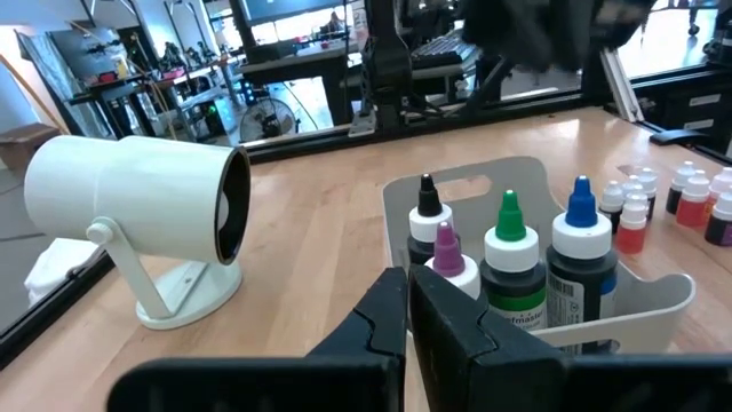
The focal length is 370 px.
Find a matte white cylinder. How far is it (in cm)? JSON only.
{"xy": [149, 182], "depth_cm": 28.7}
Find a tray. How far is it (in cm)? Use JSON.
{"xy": [644, 316], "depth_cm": 15.6}
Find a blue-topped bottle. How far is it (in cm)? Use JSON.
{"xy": [580, 255], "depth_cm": 18.6}
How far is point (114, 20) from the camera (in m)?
4.203
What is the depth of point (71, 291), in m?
0.415
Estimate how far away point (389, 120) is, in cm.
70.9
